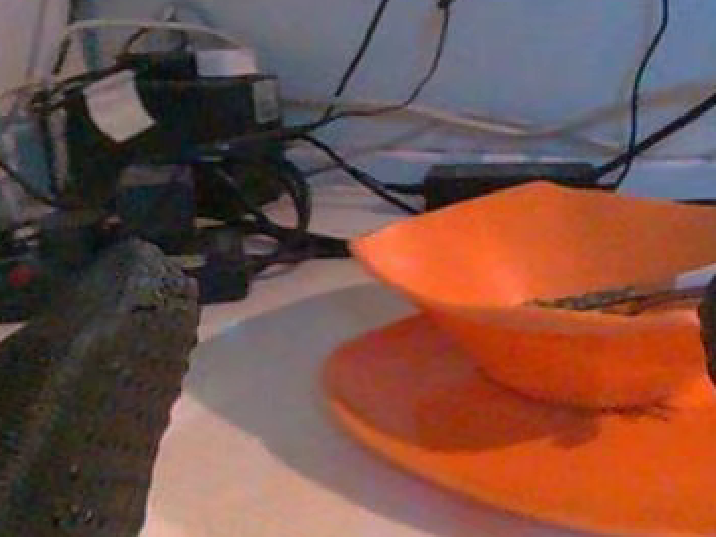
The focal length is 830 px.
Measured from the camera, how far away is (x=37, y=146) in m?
0.722

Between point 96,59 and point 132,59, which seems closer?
point 132,59

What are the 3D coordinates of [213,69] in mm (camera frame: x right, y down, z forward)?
(-114, -159, 651)

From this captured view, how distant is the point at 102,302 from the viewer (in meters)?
0.084

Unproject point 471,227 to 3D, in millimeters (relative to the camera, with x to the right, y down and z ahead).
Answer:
(58, -21, 413)

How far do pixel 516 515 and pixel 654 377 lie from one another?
75mm

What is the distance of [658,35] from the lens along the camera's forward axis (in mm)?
579

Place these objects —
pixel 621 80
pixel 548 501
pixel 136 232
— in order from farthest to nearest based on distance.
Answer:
pixel 621 80
pixel 136 232
pixel 548 501

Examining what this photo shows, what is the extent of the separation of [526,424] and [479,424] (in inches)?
0.71

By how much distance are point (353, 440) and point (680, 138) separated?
0.414 metres

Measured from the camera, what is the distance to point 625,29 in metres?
0.588

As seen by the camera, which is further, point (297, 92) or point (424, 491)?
point (297, 92)

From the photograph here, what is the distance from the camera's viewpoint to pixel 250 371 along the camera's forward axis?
0.388 metres

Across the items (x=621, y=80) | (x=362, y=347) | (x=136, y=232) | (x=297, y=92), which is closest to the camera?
(x=362, y=347)

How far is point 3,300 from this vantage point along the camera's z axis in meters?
0.458

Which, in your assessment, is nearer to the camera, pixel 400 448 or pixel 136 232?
pixel 400 448

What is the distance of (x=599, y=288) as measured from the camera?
397 millimetres

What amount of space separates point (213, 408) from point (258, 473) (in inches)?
2.20

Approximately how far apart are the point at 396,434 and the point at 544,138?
395mm

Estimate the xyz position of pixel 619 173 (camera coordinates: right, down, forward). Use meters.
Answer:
(0.202, -0.074, 0.624)

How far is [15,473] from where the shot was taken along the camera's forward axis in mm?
63

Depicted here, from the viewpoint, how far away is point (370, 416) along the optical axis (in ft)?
1.028

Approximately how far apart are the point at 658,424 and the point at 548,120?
0.368m
